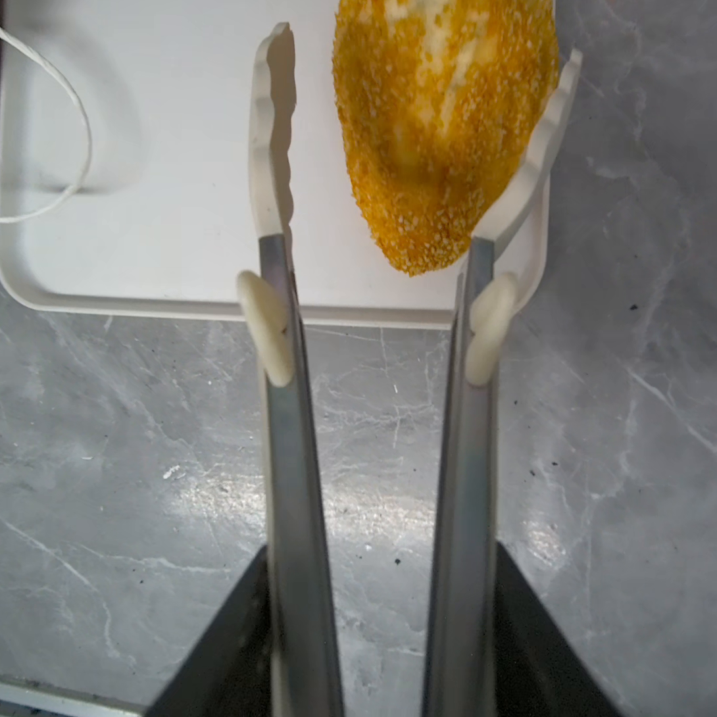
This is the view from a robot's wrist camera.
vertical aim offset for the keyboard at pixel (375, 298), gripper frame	Not in this picture
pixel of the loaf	(443, 102)
